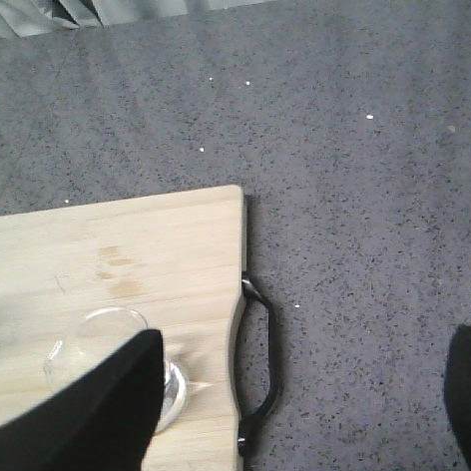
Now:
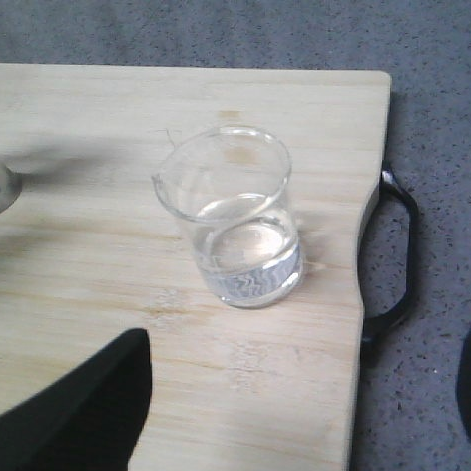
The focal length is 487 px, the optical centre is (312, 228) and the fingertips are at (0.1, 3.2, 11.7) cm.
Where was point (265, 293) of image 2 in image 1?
[159, 422]
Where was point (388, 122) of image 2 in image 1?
[246, 229]
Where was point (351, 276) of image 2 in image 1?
[226, 388]
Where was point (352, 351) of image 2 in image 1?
[232, 454]
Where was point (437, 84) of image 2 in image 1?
[283, 181]
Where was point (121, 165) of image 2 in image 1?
[20, 321]
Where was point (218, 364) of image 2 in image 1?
out of view
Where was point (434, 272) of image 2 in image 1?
[293, 360]
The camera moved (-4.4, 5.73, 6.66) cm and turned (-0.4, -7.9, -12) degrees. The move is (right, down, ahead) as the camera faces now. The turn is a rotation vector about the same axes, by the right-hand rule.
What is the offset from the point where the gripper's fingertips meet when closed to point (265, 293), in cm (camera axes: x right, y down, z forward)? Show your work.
Same point in image 1: (159, 422)
Lens distortion: small
Corrected for the turn = (159, 422) rotated by (0.4, 7.9, 12) degrees = (195, 383)
Shift in y = 383 − 293 = 90 px
Pixels from centre = 383 − 228 = 155 px
Depth = (focal length × move down − pixels from centre × move ahead) / shift = (487 × 5.73 − 155 × 6.66) / 90 = (2790.51 − 1032.3) / 90 = 1758.21 / 90 = 19.5 cm
Right of the camera = (x − centre x) × depth / focal length = (265 − 312) × 19.5 / 487 = -1.9 cm
Down from the camera = (y − centre y) × depth / focal length = (293 − 228) × 19.5 / 487 = 2.6 cm
Offset = (right, down, depth) − fingertips = (-1.9, 2.6, 19.5) − (0.1, 3.2, 11.7) = (-2.0, -0.6, 7.8) cm
Between the fingers? no
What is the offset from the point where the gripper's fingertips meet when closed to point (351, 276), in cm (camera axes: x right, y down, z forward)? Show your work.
Same point in image 1: (226, 388)
Lens distortion: small
Corrected for the turn = (226, 388) rotated by (0.4, 7.9, 12) degrees = (263, 367)
Shift in y = 367 − 276 = 91 px
Pixels from centre = 367 − 228 = 139 px
Depth = (focal length × move down − pixels from centre × move ahead) / shift = (487 × 5.73 − 139 × 6.66) / 91 = (2790.51 − 925.74) / 91 = 1864.77 / 91 = 20.5 cm
Right of the camera = (x − centre x) × depth / focal length = (351 − 312) × 20.5 / 487 = 1.6 cm
Down from the camera = (y − centre y) × depth / focal length = (276 − 228) × 20.5 / 487 = 2.0 cm
Offset = (right, down, depth) − fingertips = (1.6, 2.0, 20.5) − (0.1, 3.2, 11.7) = (1.5, -1.2, 8.8) cm
Between the fingers? no
